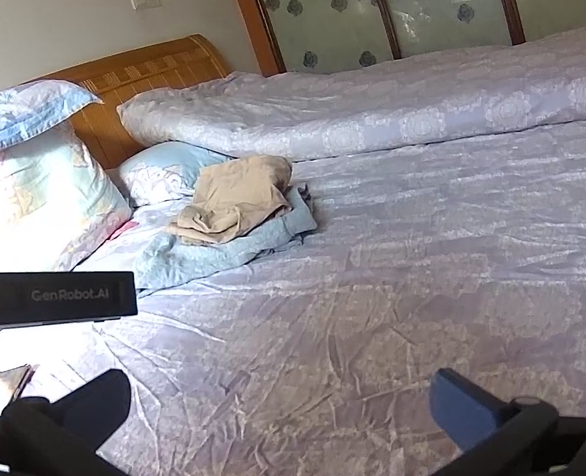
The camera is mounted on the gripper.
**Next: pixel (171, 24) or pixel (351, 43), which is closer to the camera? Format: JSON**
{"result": "pixel (171, 24)"}

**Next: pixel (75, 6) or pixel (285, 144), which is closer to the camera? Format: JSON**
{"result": "pixel (285, 144)"}

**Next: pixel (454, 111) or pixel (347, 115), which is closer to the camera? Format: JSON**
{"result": "pixel (454, 111)"}

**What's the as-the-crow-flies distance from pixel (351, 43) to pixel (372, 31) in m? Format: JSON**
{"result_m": 0.14}

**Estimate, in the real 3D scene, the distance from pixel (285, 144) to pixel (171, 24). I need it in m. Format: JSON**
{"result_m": 1.20}

